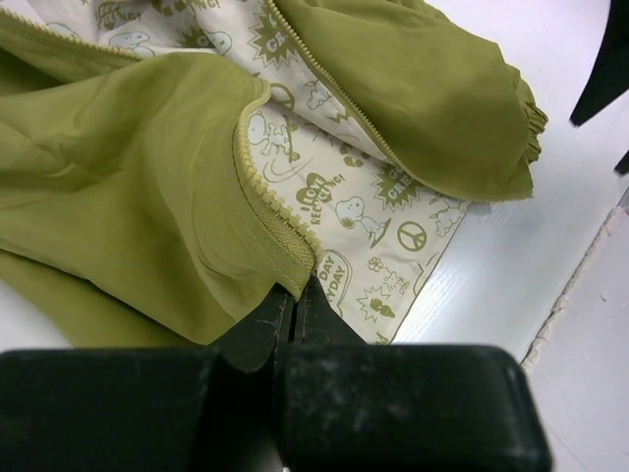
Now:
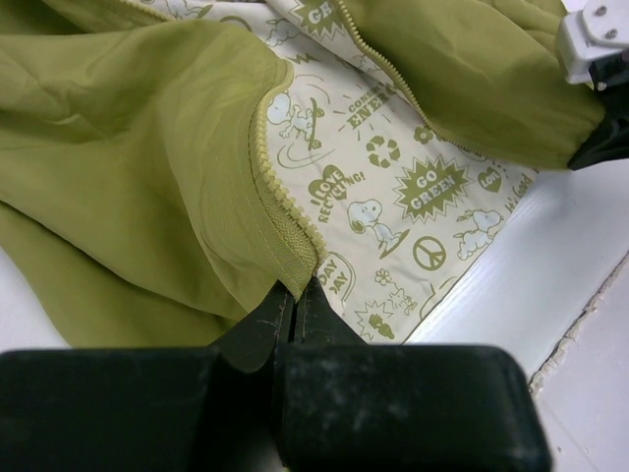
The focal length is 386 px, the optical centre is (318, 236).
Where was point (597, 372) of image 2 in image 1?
[567, 366]
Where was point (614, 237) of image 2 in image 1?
[573, 242]
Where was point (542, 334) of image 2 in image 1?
[516, 337]
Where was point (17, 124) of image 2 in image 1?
[21, 185]
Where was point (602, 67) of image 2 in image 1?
moved
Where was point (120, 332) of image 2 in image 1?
hidden
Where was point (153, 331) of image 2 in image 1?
hidden
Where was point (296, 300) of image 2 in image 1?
on the gripper
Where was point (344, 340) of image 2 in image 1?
on the gripper
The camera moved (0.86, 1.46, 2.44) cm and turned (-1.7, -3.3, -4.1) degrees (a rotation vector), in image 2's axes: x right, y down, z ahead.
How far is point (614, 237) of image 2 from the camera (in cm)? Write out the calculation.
In image 1: (573, 242)
Lens distortion: small
Corrected for the turn = (573, 242) rotated by (1.7, 3.3, 4.1) degrees = (605, 250)
Disparity in y = 250 - 237 = 13 px
Pixels from centre = 250 - 236 = 14 px
Depth = (focal length * move down - pixels from centre * move ahead) / disparity = (386 * 1.46 - 14 * 2.44) / 13 = (563.56 - 34.16) / 13 = 529.4 / 13 = 40.7 cm
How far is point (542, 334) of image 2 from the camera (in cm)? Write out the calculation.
In image 1: (516, 337)
Lens distortion: small
Corrected for the turn = (516, 337) rotated by (1.7, 3.3, 4.1) degrees = (536, 343)
Disparity in y = 343 - 334 = 9 px, too small to triangulate
Estimated depth ≈ 35.3 cm
